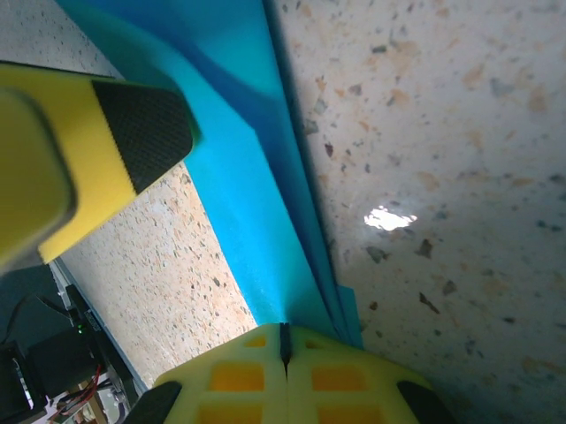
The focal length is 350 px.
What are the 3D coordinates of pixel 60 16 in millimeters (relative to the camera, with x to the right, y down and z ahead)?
(-100, -89, 153)

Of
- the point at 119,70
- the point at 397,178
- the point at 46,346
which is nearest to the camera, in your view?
the point at 397,178

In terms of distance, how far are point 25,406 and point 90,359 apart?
0.217 ft

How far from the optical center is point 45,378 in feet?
1.189

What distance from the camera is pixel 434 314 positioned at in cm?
5.9

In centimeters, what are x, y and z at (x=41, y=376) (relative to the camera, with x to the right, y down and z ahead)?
(-25.7, 17.0, 36.1)

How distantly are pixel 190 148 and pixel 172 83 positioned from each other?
19 mm

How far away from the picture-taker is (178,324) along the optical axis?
0.556ft

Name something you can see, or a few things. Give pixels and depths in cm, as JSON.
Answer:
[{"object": "speckled tabletop", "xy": [424, 132], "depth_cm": 5.0}, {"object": "blue paper", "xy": [238, 176], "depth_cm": 8.4}]

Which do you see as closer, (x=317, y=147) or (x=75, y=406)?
(x=317, y=147)

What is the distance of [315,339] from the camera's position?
80mm

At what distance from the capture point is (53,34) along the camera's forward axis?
0.557 feet

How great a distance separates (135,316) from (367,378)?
213 millimetres

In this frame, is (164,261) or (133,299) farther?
(133,299)

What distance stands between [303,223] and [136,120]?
0.045 metres

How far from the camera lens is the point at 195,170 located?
0.326 ft

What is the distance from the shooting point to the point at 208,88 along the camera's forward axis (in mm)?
80

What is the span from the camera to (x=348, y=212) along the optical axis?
0.066 meters
